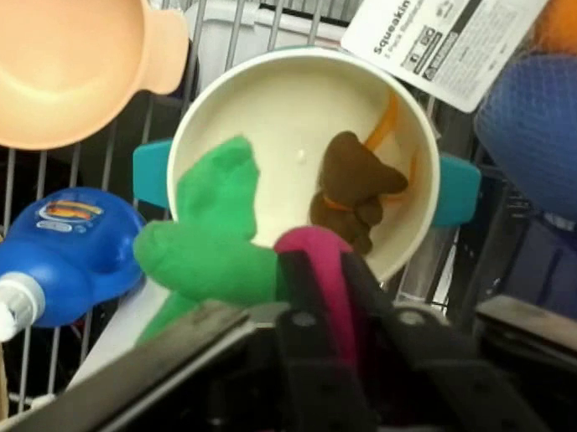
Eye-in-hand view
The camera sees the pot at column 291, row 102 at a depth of 32.4 centimeters.
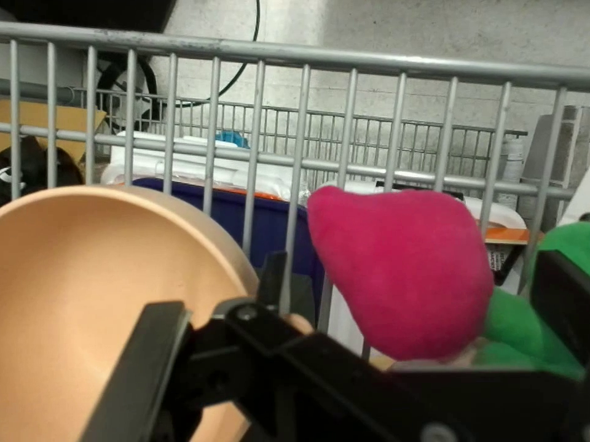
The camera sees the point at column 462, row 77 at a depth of 17.3 centimeters.
